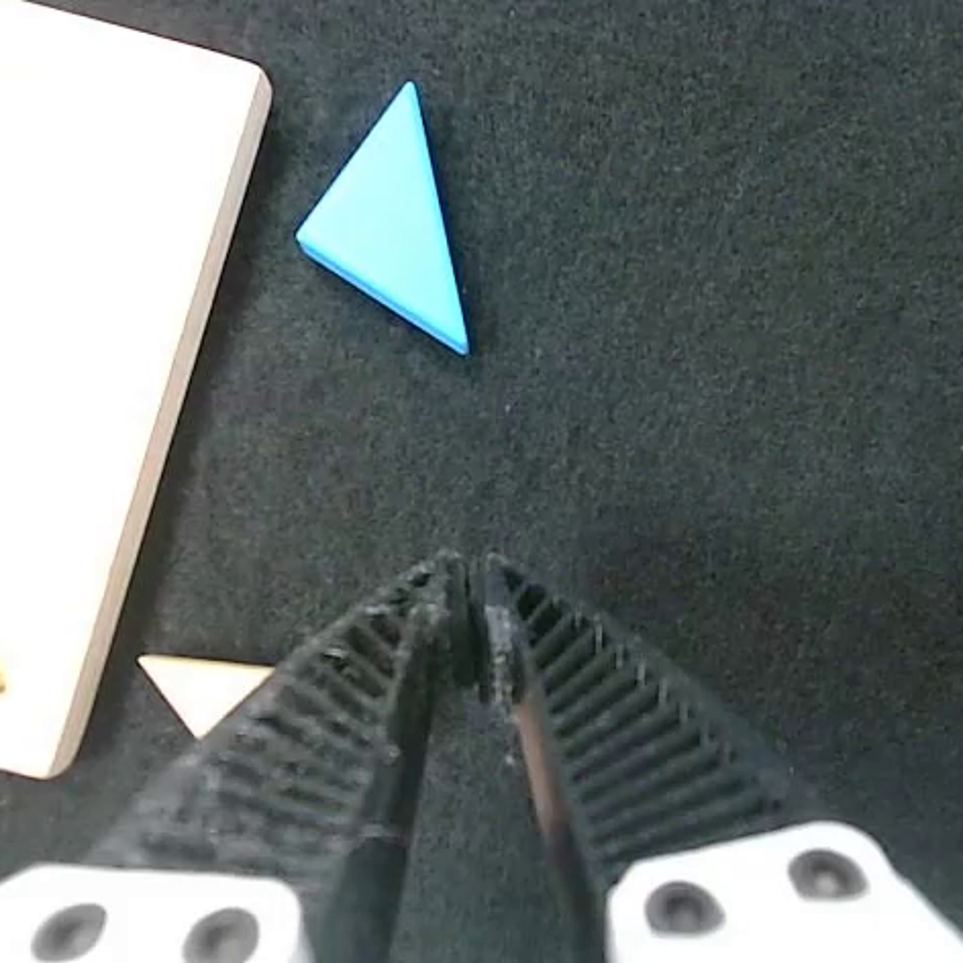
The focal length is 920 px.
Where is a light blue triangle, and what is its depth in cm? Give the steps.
Pixel: (392, 223)
Opposite edges: (300, 248), (444, 217)
Apparent size = √((444 - 300)² + (248 - 217)²) = 147 px
Physical size ≈ 2.4 cm
Distance from the camera = focal length × physical size / apparent size = 920 × 2.4 / 147 = 15.0 cm
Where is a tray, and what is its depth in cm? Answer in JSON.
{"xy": [66, 390], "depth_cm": 15.1}
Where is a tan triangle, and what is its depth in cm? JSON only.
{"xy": [209, 688], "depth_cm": 14.7}
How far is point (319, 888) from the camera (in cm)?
7.8
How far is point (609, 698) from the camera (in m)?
0.104
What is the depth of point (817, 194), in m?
0.169
